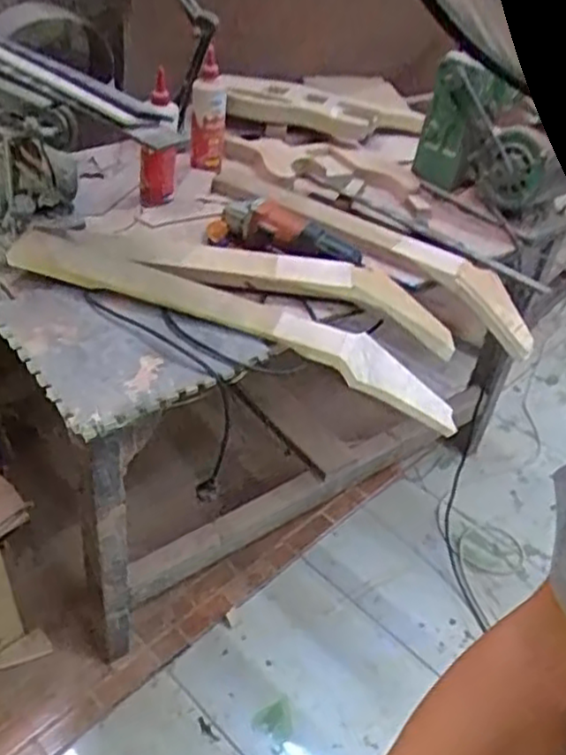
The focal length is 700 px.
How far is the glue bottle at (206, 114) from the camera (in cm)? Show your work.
Edges: (212, 41), (205, 170)
Real size ≈ 26.5 cm
Size in pixels = √((212 - 205)² + (170 - 41)²) = 129 px
Depth = focal length × real size / size in pixels = 700 × 26.5 / 129 = 143.8 cm
